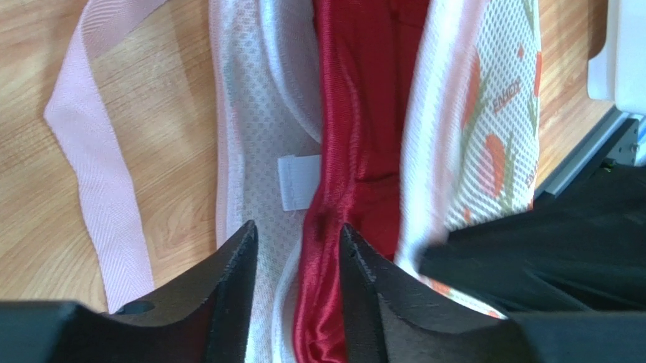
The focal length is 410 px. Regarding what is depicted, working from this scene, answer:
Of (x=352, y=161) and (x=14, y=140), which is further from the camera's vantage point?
(x=352, y=161)

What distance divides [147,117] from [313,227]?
0.261 ft

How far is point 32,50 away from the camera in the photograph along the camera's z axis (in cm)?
12.0

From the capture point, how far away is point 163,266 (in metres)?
0.17

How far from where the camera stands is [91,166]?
13.9 cm

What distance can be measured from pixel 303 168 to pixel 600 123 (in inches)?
15.63

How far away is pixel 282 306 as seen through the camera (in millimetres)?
181

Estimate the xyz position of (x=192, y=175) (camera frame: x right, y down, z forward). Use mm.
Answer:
(-54, -2, 164)

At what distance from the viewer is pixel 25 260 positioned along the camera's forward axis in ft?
0.43

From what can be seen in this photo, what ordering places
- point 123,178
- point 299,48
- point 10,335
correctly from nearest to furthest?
point 10,335
point 123,178
point 299,48

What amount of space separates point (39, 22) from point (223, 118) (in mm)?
68

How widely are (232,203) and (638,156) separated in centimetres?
52.5

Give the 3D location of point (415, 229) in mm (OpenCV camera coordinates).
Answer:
(32, 17, 144)

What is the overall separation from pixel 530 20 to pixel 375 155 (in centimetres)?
8.9

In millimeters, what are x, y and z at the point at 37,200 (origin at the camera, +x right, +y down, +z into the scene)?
(-97, 6, 130)

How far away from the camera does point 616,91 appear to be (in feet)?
1.22

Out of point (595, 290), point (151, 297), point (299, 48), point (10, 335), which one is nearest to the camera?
point (10, 335)

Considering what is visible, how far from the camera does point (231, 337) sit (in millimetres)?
93

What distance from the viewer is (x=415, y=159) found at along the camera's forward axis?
0.14 m

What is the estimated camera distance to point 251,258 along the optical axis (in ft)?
0.41

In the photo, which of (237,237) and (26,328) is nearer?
(26,328)

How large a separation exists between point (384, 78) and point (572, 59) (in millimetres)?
266

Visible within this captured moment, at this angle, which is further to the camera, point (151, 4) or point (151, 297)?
point (151, 4)
